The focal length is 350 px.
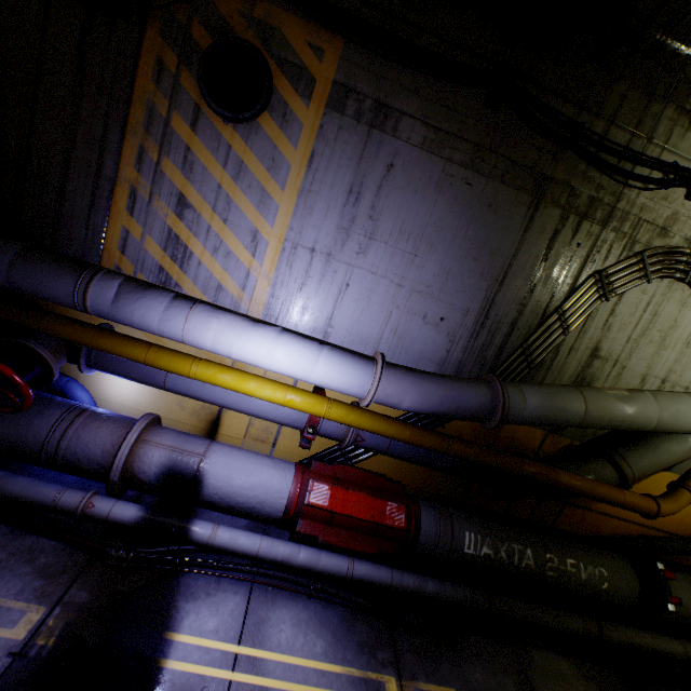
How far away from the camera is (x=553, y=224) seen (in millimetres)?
4559

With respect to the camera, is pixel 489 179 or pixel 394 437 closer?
pixel 394 437

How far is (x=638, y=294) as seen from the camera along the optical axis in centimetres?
487

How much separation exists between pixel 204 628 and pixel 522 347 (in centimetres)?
483

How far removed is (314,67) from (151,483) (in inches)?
197

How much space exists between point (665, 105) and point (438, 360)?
4177 millimetres

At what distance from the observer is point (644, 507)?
446 cm

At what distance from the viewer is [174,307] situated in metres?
3.41

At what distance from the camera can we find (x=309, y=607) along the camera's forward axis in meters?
3.48

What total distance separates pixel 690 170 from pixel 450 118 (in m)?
3.15

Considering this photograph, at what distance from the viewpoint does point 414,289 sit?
4676mm

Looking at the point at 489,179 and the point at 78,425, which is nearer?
the point at 78,425

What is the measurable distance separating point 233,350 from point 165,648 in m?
2.50

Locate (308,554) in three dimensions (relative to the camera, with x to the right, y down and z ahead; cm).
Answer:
(-40, 224, 370)

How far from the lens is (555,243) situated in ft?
15.2

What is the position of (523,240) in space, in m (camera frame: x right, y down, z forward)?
(2.36, -1.40, 4.59)

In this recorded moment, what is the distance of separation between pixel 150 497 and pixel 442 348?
4.15m

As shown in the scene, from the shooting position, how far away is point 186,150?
411cm

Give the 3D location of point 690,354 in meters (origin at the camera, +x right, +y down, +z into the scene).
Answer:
(5.14, 0.14, 5.15)

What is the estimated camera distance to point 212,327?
136 inches

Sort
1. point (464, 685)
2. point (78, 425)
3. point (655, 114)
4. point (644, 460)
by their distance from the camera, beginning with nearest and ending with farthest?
point (464, 685)
point (78, 425)
point (655, 114)
point (644, 460)

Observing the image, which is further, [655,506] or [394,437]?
[655,506]

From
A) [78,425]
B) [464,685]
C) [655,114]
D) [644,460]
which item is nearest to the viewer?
[464,685]
